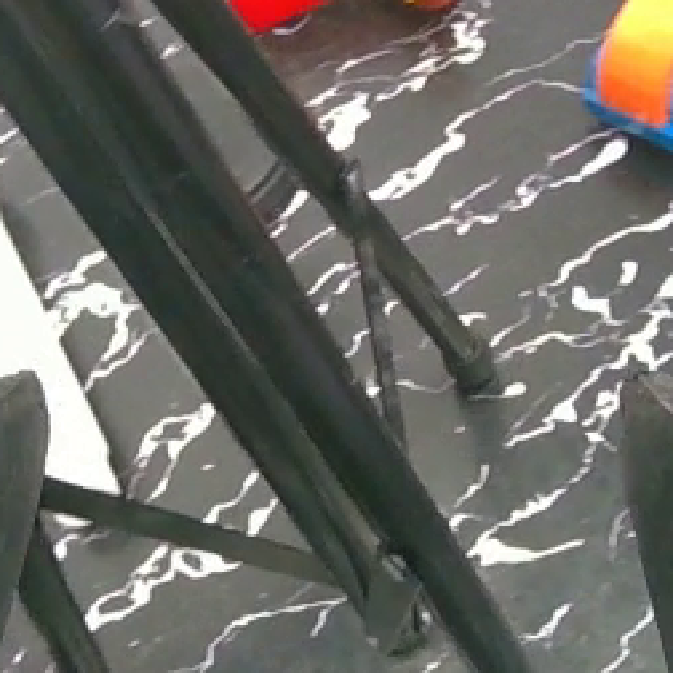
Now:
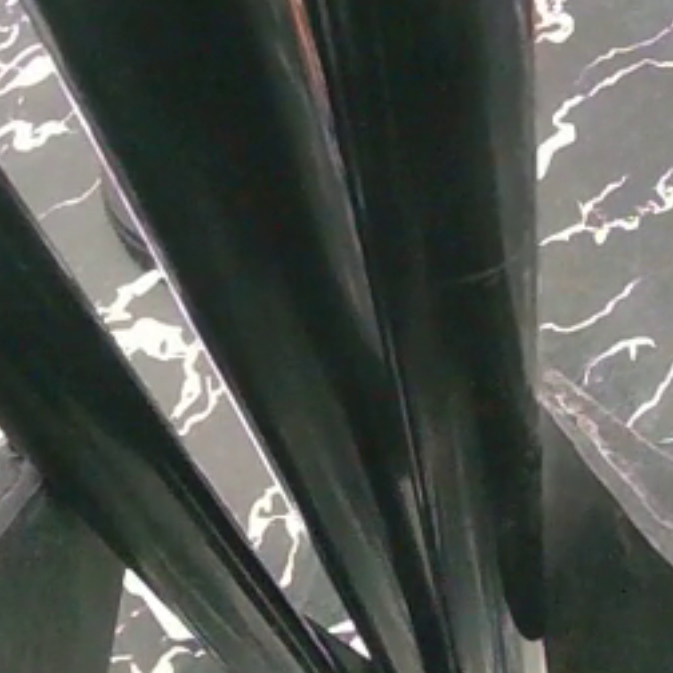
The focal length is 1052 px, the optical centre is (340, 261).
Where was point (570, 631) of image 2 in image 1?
on the gripper
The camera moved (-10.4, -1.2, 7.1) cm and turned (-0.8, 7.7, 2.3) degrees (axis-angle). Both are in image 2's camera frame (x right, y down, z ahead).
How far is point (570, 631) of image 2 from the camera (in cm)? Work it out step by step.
Match in image 1: it moves with the camera, so can't triangulate
Depth by eye ≈ 11.6 cm
